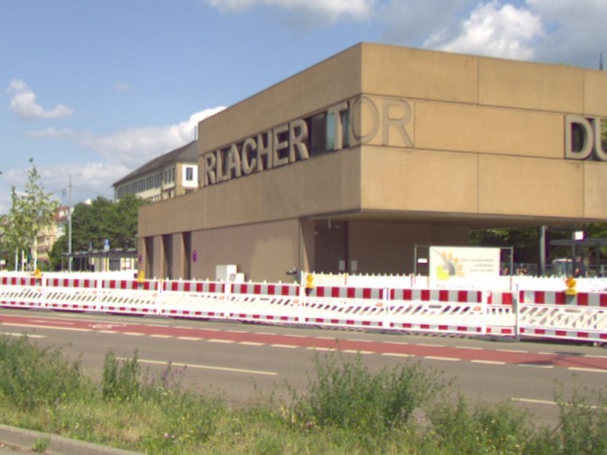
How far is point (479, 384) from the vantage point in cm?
1032

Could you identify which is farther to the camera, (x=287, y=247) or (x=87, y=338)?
(x=287, y=247)

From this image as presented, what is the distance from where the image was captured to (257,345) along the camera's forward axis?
1436 cm

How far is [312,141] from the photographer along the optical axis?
1059 inches

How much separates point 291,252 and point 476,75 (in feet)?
25.1

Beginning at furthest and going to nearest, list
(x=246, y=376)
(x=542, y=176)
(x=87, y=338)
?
(x=542, y=176) > (x=87, y=338) > (x=246, y=376)

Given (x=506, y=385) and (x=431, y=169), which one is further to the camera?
(x=431, y=169)

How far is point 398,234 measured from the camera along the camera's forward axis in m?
27.5

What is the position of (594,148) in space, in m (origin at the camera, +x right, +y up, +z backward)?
(8.99, 2.39, -26.96)

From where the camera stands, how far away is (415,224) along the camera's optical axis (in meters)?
27.8

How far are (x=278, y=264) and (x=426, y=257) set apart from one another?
509 centimetres

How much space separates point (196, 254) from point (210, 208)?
248 centimetres

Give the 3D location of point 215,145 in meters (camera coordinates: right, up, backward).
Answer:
(-3.68, 3.32, -32.27)

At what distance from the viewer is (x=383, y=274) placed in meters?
27.1

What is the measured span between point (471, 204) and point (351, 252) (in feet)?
13.8

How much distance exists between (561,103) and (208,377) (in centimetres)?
1912

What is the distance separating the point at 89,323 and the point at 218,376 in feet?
29.1

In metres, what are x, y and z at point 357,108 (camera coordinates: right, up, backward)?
(1.46, 3.27, -22.88)

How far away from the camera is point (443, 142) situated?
948 inches

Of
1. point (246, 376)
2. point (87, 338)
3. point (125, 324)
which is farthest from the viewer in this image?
point (125, 324)

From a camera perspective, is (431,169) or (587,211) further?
(587,211)

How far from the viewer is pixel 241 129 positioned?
29871mm

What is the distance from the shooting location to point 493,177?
81.7 ft
